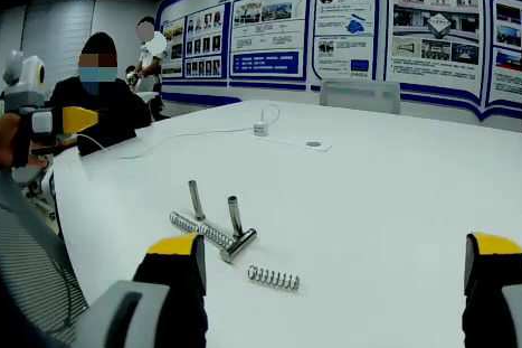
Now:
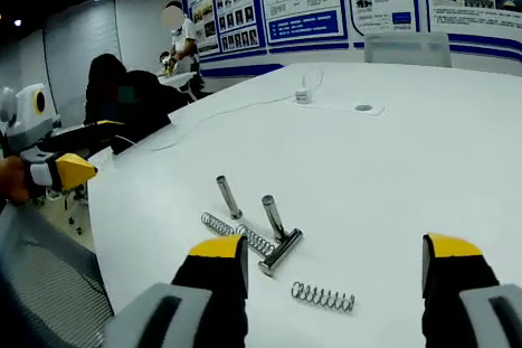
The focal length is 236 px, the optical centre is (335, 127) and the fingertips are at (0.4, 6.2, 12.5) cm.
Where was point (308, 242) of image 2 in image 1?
[261, 241]
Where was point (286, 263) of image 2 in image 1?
[243, 254]
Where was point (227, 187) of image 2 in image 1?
[196, 191]
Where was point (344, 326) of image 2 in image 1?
[292, 303]
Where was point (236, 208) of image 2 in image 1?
[200, 211]
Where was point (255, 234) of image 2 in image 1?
[216, 231]
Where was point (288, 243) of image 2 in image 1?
[244, 239]
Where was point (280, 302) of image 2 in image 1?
[237, 283]
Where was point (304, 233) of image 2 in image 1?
[258, 233]
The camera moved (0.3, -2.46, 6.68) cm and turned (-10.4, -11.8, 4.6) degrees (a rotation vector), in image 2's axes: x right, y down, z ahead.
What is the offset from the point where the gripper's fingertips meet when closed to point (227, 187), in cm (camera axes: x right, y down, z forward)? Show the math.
Match in image 1: (196, 191)
Lens distortion: too large to triangulate
Depth ~ 24.3 cm
Right of the camera ~ -12.4 cm
Down from the camera ~ 6.8 cm
Offset = (right, down, depth) - fingertips = (-12.4, 6.8, 24.3) - (0.4, 6.2, 12.5) = (-12.8, 0.6, 11.8) cm
Between the fingers? no
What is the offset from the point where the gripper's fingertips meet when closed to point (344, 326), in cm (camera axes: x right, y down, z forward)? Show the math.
Match in image 1: (292, 303)
Lens distortion: too large to triangulate
Depth ~ 13.5 cm
Right of the camera ~ 0.7 cm
Down from the camera ~ 15.4 cm
Offset = (right, down, depth) - fingertips = (0.7, 15.4, 13.5) - (0.4, 6.2, 12.5) = (0.3, 9.2, 1.0) cm
Between the fingers? no
